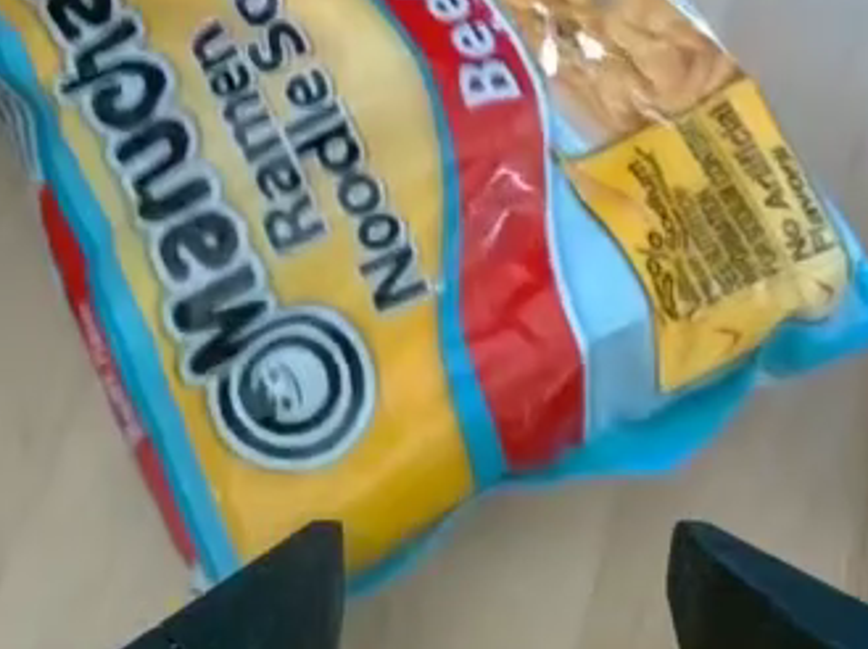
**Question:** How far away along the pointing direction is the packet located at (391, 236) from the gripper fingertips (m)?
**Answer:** Approx. 0.030 m.

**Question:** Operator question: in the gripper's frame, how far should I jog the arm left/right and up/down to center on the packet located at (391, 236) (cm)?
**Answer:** It's 1.5 cm left and 3.6 cm up in the gripper's frame.

